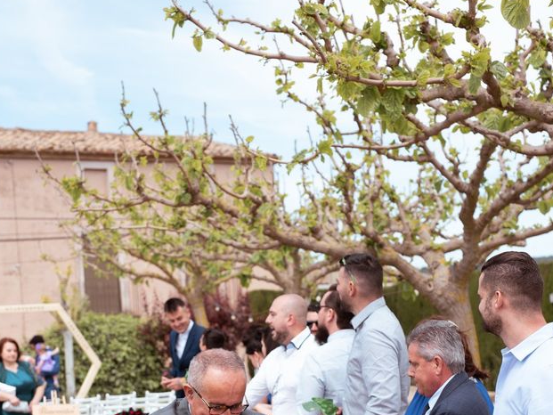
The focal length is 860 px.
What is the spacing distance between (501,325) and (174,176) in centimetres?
1964

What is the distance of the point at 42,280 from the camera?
2562 centimetres

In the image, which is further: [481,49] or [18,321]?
[18,321]

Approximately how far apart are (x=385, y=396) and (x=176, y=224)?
5890mm

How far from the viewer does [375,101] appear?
190 inches

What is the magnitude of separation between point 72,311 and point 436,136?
558 inches

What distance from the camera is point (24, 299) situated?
25414mm

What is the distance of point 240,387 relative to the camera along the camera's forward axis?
128 inches

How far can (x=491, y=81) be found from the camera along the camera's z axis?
15.9 feet

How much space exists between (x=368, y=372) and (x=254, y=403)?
1.72 m

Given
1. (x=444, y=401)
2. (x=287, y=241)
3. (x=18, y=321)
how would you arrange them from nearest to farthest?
(x=444, y=401), (x=287, y=241), (x=18, y=321)

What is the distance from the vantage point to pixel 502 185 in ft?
28.7

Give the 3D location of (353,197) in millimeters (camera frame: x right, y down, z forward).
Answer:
(856, -114, 9644)

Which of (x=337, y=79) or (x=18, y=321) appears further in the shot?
(x=18, y=321)

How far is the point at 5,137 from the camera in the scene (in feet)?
88.5

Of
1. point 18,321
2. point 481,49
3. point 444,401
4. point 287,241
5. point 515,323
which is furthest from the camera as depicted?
point 18,321

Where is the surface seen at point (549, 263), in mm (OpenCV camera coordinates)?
(5329, 1085, 16833)

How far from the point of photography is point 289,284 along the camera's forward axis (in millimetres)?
15229

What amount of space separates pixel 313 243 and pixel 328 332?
3.70m

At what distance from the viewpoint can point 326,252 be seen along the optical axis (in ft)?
31.2

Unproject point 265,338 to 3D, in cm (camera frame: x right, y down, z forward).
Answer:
(-9, 106, 694)

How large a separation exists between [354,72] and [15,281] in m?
22.3
